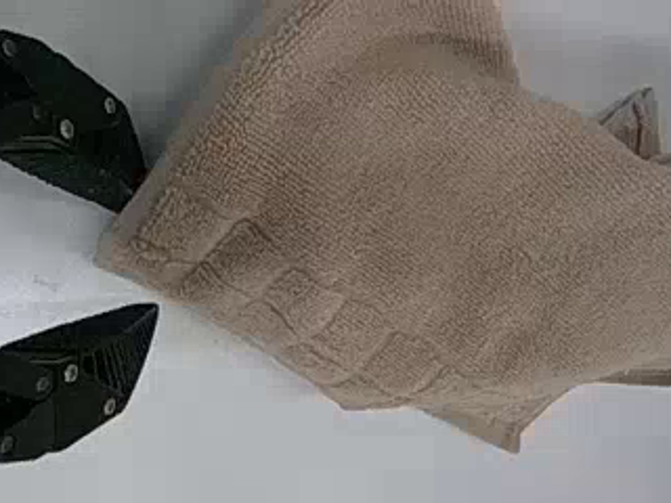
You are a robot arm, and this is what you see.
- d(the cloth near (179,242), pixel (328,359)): 0.09 m
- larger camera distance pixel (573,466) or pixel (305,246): pixel (573,466)
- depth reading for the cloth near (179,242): 0.18 m
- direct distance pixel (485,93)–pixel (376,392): 0.15 m
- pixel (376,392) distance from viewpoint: 0.24 m
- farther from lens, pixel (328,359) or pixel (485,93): pixel (328,359)
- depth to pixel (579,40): 0.21 m
